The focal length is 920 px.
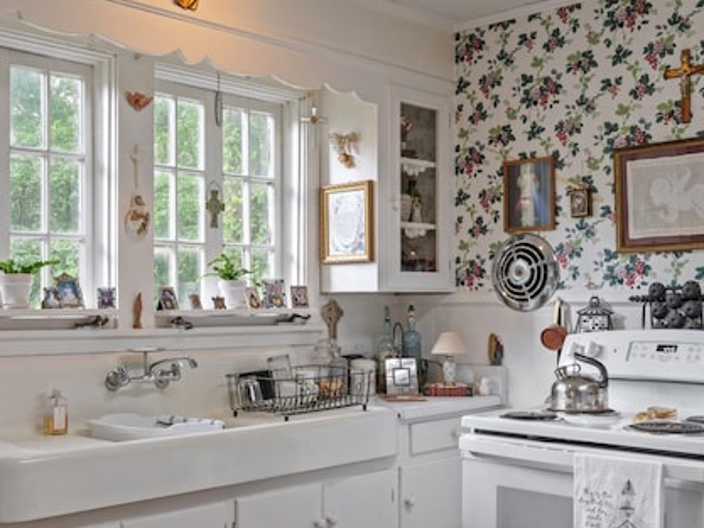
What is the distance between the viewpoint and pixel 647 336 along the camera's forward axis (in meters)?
3.53

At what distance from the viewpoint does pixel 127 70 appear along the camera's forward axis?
333 cm

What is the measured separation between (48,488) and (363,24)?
7.63ft

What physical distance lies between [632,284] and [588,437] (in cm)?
91

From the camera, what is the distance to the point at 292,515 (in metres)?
3.03

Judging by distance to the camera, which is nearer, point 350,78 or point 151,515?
point 151,515

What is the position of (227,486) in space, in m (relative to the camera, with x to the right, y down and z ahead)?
(-0.39, 0.69, 2.84)

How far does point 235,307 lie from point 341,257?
1.86 feet

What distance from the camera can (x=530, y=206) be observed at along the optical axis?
13.1 feet

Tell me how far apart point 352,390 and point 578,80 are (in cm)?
160

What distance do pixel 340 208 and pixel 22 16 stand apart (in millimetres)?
1660

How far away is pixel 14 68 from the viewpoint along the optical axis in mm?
3152

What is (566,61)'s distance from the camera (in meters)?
3.95

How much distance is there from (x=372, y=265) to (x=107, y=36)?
1.48m

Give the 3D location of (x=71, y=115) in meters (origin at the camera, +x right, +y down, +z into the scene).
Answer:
(-1.01, -0.53, 3.31)

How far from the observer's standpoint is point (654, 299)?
3.57 m

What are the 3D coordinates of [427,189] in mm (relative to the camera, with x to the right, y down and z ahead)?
(341, -333, 4199)

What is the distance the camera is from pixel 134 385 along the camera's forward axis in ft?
10.6

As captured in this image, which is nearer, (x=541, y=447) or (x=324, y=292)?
(x=541, y=447)

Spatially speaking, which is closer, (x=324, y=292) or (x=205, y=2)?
(x=205, y=2)

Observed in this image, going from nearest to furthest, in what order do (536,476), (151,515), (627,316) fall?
1. (151,515)
2. (536,476)
3. (627,316)

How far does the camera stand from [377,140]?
392 centimetres

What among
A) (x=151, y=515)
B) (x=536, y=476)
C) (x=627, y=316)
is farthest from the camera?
(x=627, y=316)
